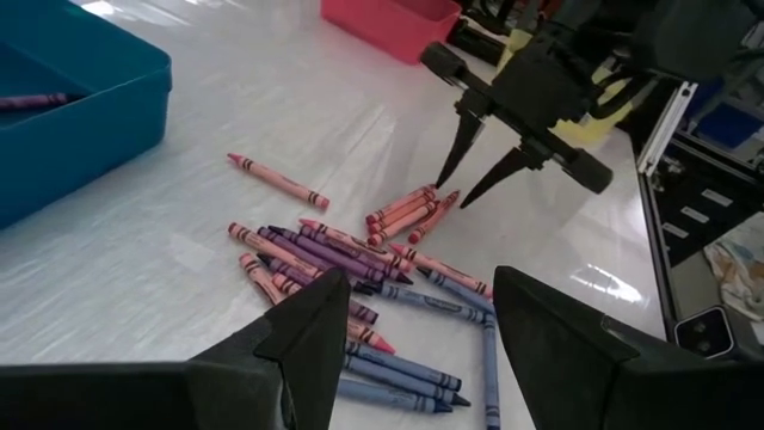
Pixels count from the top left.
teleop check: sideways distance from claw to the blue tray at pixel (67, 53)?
From here, 0.268 meters to the left.

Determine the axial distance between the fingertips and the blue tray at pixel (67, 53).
0.239 meters from the fingertips.

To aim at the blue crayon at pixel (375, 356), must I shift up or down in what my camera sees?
Down in the wrist-cam view.

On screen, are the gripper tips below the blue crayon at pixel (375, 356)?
No.

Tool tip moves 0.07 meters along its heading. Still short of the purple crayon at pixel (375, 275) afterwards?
Yes.

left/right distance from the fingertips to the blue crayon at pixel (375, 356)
About 0.016 meters to the left.

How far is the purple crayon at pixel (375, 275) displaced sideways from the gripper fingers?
Something like 0.018 meters to the left.

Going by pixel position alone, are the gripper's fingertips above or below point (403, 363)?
In the photo, the gripper's fingertips are above point (403, 363).

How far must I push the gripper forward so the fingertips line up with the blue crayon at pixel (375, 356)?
0.096 meters forward.

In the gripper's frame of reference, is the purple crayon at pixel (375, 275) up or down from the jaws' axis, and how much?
Move the gripper 0.078 meters down.

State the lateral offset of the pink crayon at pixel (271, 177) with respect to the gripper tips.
Maybe 0.104 meters to the left.

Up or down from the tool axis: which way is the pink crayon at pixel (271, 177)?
Shift down.

